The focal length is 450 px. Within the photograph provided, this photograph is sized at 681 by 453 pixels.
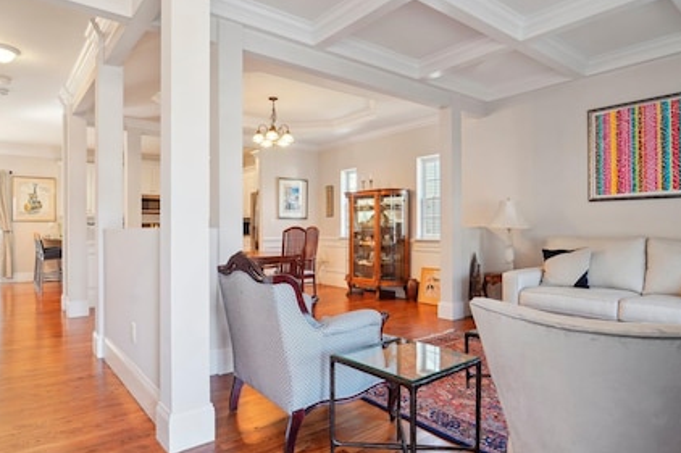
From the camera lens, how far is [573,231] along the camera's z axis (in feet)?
15.7

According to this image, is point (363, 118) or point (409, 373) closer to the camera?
point (409, 373)

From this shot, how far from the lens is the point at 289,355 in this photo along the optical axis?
2040 millimetres

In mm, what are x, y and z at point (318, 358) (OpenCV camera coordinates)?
(-104, 623, 2117)

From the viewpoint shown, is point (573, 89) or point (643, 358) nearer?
point (643, 358)

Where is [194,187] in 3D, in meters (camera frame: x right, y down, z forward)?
(-0.71, -0.19, 2.18)

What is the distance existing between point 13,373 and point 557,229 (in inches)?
200

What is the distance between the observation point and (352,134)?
7.49 metres

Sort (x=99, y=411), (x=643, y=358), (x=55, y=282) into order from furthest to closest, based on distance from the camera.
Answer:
1. (x=55, y=282)
2. (x=99, y=411)
3. (x=643, y=358)

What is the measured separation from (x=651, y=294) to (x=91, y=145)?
29.1 feet

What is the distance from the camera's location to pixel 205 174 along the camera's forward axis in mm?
2224

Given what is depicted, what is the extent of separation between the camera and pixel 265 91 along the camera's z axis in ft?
17.8

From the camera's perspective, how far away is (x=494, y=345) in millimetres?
1202

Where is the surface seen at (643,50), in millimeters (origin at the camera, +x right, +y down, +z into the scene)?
(2742, -1595, 4172)

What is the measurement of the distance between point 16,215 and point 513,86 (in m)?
8.90

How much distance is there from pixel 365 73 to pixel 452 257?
2.24m

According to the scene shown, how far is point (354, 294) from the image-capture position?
22.4ft

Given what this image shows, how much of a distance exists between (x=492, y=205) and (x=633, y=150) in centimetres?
160

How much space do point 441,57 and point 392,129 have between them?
264 cm

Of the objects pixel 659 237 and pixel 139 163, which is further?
pixel 139 163

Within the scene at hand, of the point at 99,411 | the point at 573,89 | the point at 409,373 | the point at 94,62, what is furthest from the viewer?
the point at 573,89

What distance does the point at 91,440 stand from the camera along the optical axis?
2198mm

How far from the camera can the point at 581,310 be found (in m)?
3.78
